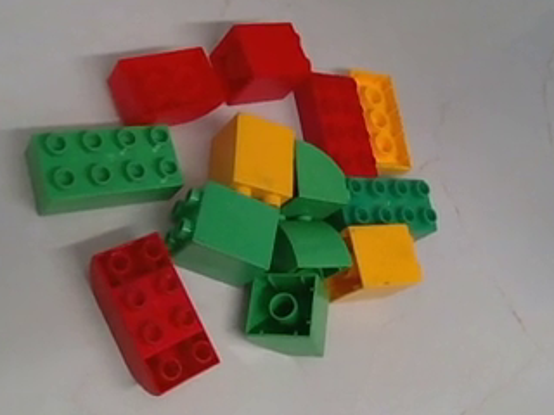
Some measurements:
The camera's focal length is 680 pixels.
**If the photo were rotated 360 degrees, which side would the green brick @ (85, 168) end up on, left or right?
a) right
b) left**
b) left

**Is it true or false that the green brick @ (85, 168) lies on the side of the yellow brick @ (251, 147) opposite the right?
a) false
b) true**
b) true

